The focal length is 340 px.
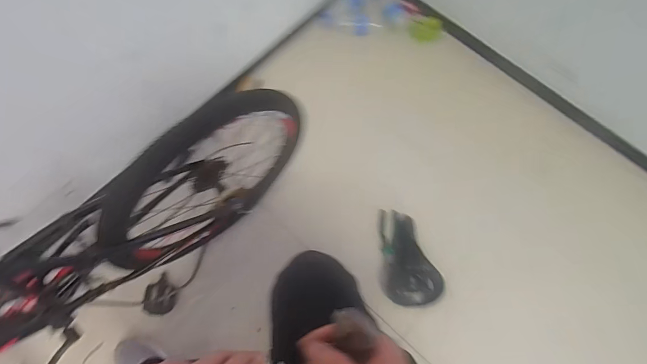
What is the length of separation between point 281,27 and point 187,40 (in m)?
0.273

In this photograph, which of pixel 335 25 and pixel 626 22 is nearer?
pixel 626 22

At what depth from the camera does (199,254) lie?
88.4cm

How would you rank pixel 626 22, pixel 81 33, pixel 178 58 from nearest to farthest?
pixel 626 22 < pixel 81 33 < pixel 178 58

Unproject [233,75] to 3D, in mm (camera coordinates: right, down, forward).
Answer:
(-268, -314, 1002)

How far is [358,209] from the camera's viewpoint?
950 millimetres

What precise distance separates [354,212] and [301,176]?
183mm

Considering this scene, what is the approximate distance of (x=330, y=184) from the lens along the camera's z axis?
0.964 meters

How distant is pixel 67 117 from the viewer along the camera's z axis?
0.757 metres

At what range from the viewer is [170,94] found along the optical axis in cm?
92.0

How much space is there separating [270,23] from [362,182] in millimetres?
537

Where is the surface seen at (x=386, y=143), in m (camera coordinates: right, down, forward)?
(0.178, -0.108, 0.957)

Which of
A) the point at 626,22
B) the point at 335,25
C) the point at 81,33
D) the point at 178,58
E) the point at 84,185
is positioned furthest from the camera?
the point at 335,25

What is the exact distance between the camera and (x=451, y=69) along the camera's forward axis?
1024 mm

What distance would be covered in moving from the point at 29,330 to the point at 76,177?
375 millimetres

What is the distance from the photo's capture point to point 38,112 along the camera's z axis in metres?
0.706

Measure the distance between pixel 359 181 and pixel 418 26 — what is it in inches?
21.66

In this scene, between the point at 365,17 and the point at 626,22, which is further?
the point at 365,17

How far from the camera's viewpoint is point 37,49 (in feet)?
2.243

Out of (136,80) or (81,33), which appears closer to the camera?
(81,33)

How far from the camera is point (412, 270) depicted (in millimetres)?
843

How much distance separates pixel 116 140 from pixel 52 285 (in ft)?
1.251

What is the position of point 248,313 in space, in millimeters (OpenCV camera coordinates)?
(-188, 330, 847)
